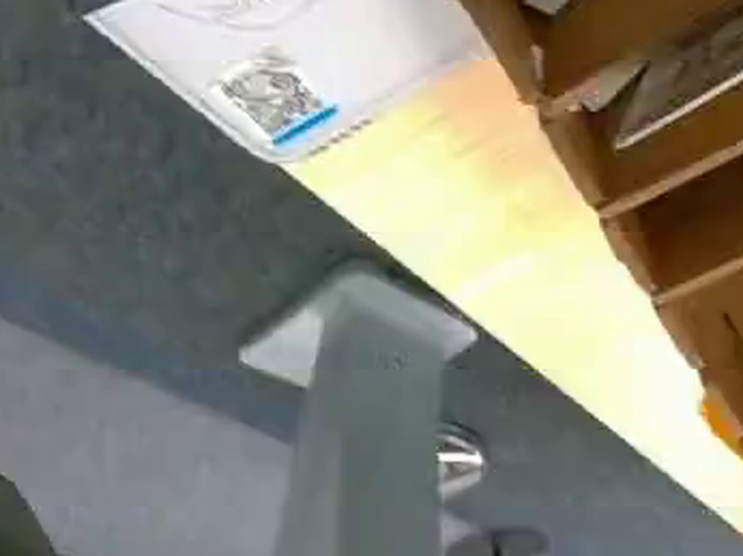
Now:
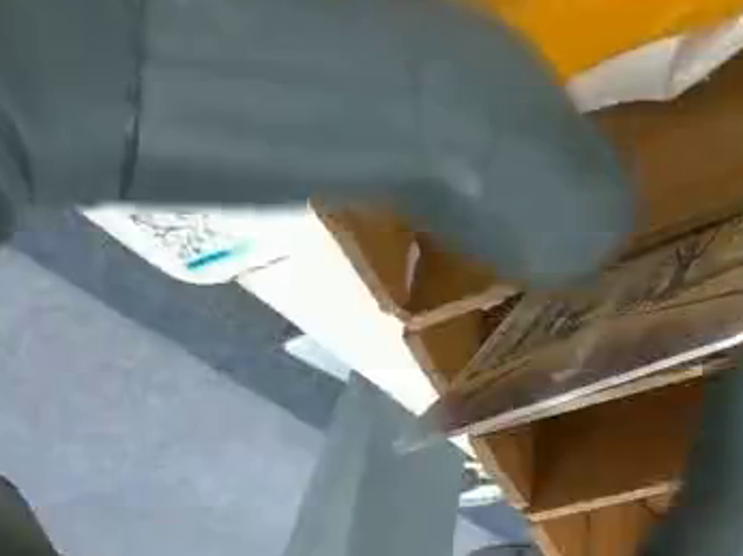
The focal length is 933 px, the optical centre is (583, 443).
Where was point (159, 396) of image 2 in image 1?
[118, 429]
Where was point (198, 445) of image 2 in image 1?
[163, 475]
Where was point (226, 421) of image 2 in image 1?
[189, 446]
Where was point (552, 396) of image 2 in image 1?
out of view
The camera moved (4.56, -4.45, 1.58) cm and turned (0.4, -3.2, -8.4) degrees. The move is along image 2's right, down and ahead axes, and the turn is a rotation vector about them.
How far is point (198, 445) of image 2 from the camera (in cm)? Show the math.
In image 1: (163, 475)
Lens distortion: small
Without the rotation = (163, 475) rotated by (-0.4, 3.2, 8.4) degrees = (223, 424)
Shift in x = 223 - 198 = 25 px
Pixels from centre = 223 - 583 = -360 px
Depth = (focal length * move right - pixels from centre * move ahead) / shift = (933 * 4.56 - (-360) * 1.58) / 25 = (4254.48 - (-568.8)) / 25 = 4823.28 / 25 = 192.9 cm
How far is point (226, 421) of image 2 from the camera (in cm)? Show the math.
In image 1: (189, 446)
Lens distortion: small
Without the rotation = (189, 446) rotated by (-0.4, 3.2, 8.4) degrees = (252, 400)
Shift in x = 252 - 226 = 26 px
Pixels from centre = 252 - 583 = -331 px
Depth = (focal length * move right - pixels from centre * move ahead) / shift = (933 * 4.56 - (-331) * 1.58) / 26 = (4254.48 - (-522.98)) / 26 = 4777.46 / 26 = 183.7 cm
